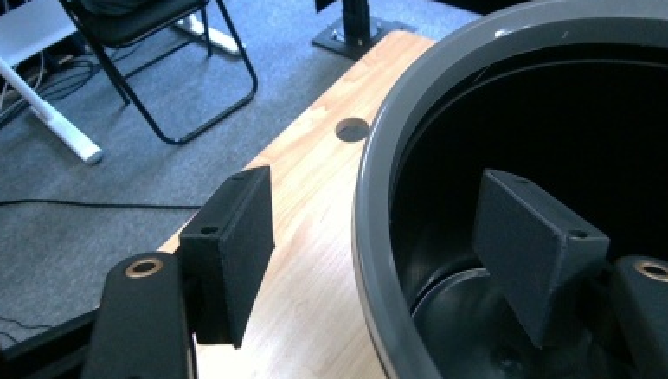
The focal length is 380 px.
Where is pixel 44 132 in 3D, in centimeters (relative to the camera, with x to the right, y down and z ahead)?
(-119.8, -23.7, 156.0)

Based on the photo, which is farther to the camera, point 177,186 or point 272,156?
point 177,186

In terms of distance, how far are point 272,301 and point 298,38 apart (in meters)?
1.56

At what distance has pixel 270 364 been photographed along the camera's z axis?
378mm

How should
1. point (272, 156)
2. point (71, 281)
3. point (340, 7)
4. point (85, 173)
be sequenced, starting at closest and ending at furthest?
point (272, 156)
point (71, 281)
point (85, 173)
point (340, 7)

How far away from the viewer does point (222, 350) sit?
0.39 metres

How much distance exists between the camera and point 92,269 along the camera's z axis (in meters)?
1.17

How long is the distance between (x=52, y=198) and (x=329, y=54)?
1.21m

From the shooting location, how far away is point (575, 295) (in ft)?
0.24

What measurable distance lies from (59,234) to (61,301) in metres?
0.25

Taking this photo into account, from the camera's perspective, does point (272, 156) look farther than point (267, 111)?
No

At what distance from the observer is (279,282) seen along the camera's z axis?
0.43 meters

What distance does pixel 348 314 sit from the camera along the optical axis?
39.9 centimetres

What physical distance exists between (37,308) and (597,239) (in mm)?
1437

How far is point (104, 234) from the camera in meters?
1.24

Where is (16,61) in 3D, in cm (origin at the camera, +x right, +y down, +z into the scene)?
(-120.3, -48.6, 143.0)

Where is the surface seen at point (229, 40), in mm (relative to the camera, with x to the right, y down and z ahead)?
(-483, -688, 1729)

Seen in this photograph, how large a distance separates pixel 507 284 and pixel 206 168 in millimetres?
1354

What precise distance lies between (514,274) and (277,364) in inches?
13.56

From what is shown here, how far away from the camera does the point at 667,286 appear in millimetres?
61

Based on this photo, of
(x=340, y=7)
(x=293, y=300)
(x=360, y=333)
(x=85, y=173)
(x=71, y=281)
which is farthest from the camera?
(x=340, y=7)

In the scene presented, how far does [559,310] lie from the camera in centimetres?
7.4

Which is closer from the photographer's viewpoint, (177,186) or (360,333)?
(360,333)
